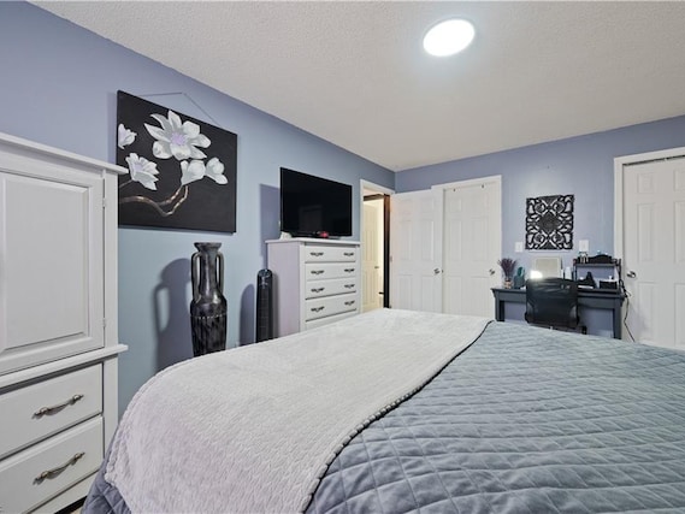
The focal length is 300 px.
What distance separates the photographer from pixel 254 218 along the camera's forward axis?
2.79 m

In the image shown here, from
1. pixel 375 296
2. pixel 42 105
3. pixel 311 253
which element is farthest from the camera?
pixel 375 296

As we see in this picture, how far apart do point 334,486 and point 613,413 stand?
77cm

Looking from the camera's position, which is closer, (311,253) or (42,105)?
(42,105)

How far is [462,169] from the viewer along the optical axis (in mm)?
4162

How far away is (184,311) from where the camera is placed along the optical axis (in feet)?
7.39

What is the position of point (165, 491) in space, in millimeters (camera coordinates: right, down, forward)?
(-459, 611, 798)

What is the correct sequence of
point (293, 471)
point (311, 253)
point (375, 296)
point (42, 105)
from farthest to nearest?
point (375, 296), point (311, 253), point (42, 105), point (293, 471)

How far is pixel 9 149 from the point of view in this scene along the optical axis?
46.6 inches

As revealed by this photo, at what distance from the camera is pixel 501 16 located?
1.67 m

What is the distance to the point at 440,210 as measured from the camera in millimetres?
4297

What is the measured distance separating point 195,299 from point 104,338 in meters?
0.60

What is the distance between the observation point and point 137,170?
6.63 feet

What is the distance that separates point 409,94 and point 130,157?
2.11m

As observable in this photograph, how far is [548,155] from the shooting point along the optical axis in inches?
140

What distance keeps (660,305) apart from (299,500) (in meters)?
4.04

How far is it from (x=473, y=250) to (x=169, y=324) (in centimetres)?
361

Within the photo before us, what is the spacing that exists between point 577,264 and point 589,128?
143 cm

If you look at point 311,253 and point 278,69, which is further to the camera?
point 311,253

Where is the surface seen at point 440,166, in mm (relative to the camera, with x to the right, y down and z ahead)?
(1411, -1299, 4371)

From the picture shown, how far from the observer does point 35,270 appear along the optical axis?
4.17ft

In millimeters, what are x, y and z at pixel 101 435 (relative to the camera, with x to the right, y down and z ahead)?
(-1142, 847, 1460)

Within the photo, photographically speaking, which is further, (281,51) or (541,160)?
(541,160)
